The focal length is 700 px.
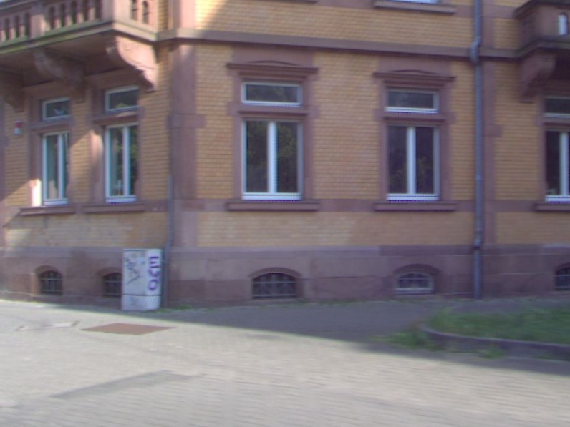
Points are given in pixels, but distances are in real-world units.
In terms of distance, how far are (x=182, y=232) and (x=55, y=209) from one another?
3.44 meters

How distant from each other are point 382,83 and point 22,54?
694 centimetres

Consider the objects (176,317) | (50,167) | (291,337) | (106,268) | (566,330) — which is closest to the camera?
(566,330)

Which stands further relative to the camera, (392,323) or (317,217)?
(317,217)

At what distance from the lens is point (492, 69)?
13384 mm

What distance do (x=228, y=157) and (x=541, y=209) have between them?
20.1ft

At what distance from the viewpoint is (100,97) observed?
1432 cm

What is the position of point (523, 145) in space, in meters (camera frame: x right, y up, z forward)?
(4.72, 1.30, 13.43)

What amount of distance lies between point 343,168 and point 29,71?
7.03 m

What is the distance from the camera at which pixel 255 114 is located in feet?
42.7

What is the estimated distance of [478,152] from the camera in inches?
526

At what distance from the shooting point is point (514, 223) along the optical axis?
13.4m

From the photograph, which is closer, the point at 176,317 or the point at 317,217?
the point at 176,317

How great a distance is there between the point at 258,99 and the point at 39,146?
461 cm

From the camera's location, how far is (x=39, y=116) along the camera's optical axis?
15.6 meters

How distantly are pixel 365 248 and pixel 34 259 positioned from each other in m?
6.88

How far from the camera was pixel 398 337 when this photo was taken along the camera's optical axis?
8.20 m

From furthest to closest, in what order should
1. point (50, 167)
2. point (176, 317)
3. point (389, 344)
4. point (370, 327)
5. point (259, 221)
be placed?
point (50, 167) > point (259, 221) > point (176, 317) > point (370, 327) > point (389, 344)

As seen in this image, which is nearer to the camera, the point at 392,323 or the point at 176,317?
the point at 392,323

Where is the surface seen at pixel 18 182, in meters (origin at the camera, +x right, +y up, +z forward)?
(-5.49, 0.63, 15.79)

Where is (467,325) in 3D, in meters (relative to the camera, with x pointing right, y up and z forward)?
(2.19, -1.30, 8.17)

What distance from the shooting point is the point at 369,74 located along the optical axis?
521 inches

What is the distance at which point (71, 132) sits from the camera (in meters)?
14.6
